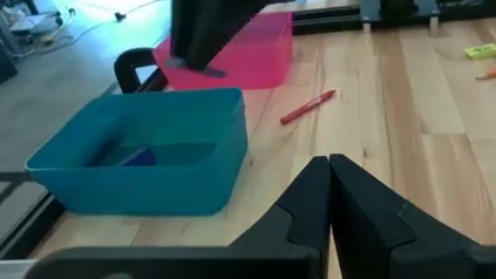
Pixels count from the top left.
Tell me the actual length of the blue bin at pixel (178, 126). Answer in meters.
0.198 m
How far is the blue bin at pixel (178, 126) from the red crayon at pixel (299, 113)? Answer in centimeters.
14.1 cm
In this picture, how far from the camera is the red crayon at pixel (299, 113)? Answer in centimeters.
45.5 cm
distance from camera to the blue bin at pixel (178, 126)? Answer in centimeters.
43.4 cm
